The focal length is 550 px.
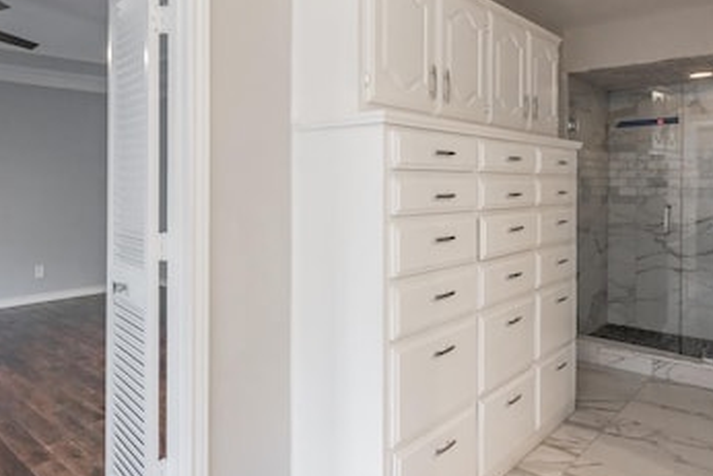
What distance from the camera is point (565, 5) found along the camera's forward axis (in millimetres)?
3581

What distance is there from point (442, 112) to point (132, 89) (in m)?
1.20

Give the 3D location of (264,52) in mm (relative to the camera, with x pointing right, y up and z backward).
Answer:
(-337, 676, -1918)

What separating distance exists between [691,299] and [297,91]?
4.19 m

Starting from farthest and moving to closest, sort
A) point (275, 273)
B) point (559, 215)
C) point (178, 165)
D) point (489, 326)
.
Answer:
point (559, 215) > point (489, 326) > point (275, 273) > point (178, 165)

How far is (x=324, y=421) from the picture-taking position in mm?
2056

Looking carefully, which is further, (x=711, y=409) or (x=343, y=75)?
(x=711, y=409)

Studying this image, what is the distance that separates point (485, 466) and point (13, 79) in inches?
227

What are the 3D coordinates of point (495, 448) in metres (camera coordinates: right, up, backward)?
(0.59, -0.90, -2.58)

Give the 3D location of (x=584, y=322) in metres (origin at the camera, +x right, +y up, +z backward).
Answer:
(1.82, -0.65, -4.74)

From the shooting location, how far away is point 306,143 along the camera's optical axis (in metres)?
2.02

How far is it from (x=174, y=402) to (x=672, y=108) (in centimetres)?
460

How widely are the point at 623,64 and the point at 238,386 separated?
3.47m

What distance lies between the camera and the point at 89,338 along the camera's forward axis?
4.63m

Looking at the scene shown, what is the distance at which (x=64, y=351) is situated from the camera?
4.29 metres

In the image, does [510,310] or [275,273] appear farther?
[510,310]

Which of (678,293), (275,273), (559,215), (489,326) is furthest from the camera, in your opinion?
(678,293)

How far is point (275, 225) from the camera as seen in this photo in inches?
79.8

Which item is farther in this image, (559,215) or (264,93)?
(559,215)

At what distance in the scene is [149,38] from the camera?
173 centimetres

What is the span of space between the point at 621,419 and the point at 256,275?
8.04ft

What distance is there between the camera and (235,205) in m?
1.88

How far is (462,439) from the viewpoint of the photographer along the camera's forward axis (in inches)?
91.7
